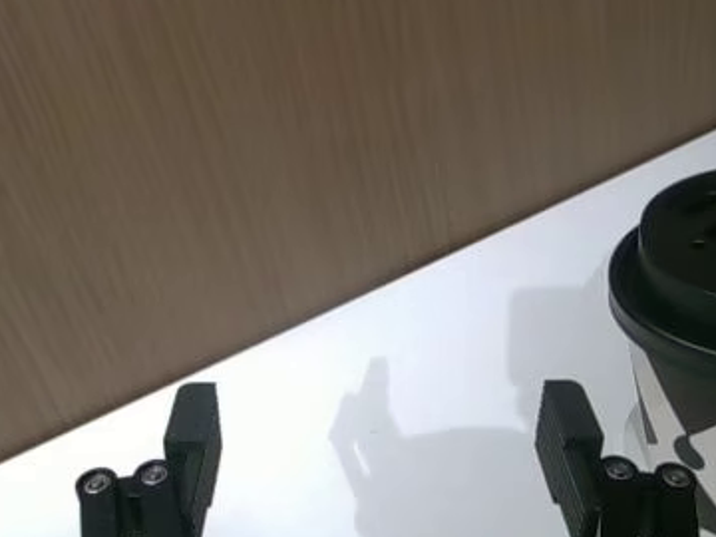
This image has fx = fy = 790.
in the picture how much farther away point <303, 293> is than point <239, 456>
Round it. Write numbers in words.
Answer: Seven centimetres.
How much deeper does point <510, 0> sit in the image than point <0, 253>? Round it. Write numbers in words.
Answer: Five centimetres.
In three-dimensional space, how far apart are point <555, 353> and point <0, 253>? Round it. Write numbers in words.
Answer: Twenty-six centimetres.
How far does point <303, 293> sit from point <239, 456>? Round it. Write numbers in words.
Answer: Ten centimetres.
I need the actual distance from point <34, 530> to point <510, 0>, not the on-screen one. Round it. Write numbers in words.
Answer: Thirty-five centimetres.
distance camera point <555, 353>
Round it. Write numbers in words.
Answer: Thirty-eight centimetres.
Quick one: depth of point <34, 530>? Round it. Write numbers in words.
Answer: Thirty-six centimetres.
